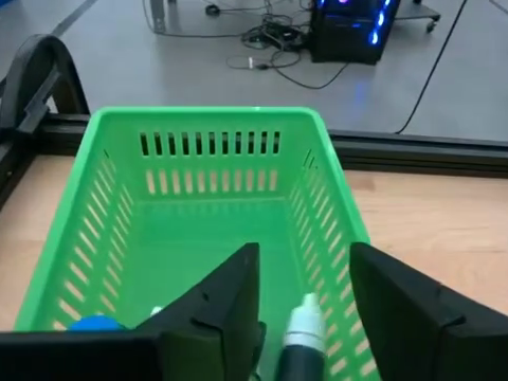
Find the left/right offset of the green basket at <199, 180> relative to the tips of the gripper. Round it. Tell me briefly.
Looks like 5 centimeters to the left.
Report the depth value at the green basket at <199, 180>. Round it. Tell me briefly.
About 20 centimeters from the camera.
